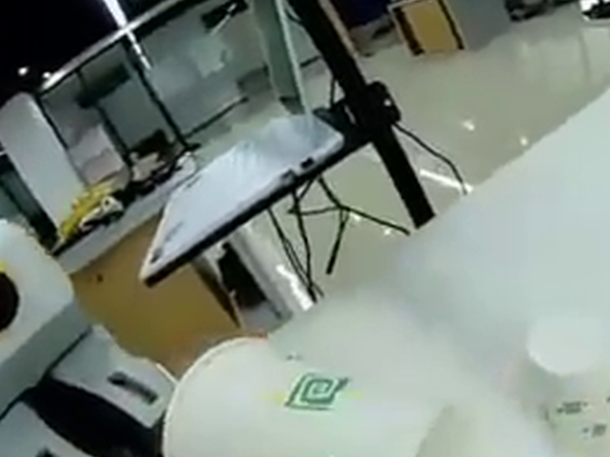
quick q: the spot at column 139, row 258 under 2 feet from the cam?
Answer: no
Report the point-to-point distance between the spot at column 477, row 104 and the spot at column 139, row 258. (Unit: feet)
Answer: 7.8 feet
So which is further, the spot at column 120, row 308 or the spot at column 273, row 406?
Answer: the spot at column 120, row 308
